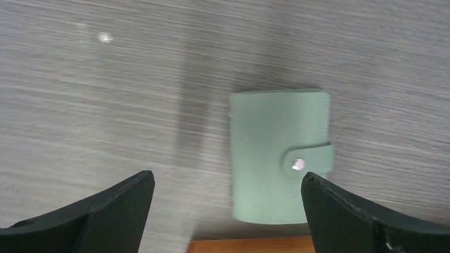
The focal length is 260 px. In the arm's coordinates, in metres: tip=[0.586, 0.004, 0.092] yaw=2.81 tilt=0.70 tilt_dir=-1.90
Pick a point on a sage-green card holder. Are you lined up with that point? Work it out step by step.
Sage-green card holder: at (281, 148)
Where the gripper would land, going straight down: (226, 152)
Gap right in the image ≈ 0.042 m
Gap up in the image ≈ 0.008 m
Image right, in the arm's axes = (cos(yaw), sin(yaw)) = (cos(2.81), sin(2.81)) = (-0.946, 0.326)
Image up, in the arm's axes = (-sin(yaw), cos(yaw)) = (-0.326, -0.946)
Move = gap right · image right + gap up · image up = 0.042 · (-0.946, 0.326) + 0.008 · (-0.326, -0.946) = (-0.042, 0.006) m
Goal = tip + move = (0.586, 0.004) + (-0.042, 0.006) = (0.544, 0.010) m
Distance to move = √((-0.042)² + 0.006²) = 0.042 m
Lined up (within 0.02 m)? 0.042 ≥ 0.02, so no
